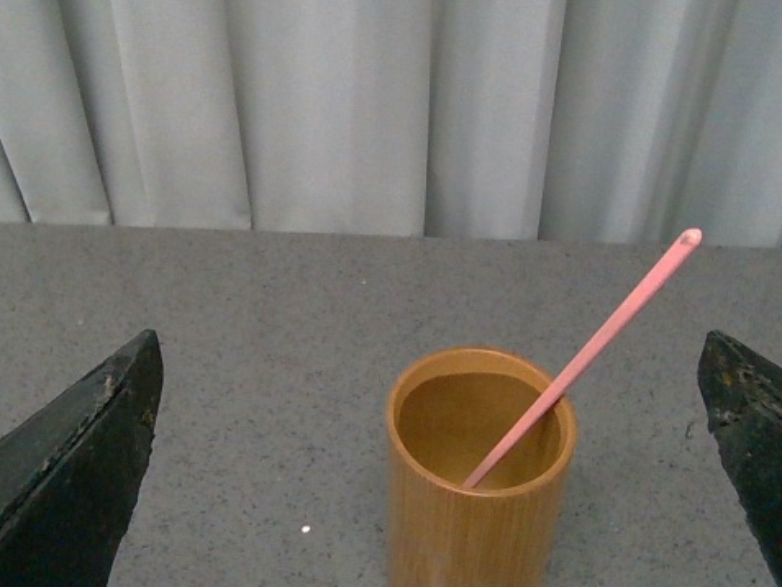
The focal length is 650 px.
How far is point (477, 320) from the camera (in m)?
0.532
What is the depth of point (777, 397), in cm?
8.3
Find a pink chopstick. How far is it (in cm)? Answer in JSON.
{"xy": [686, 243], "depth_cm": 24.9}
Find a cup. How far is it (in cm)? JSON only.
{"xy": [486, 536], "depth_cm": 26.9}
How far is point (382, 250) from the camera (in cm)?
61.7
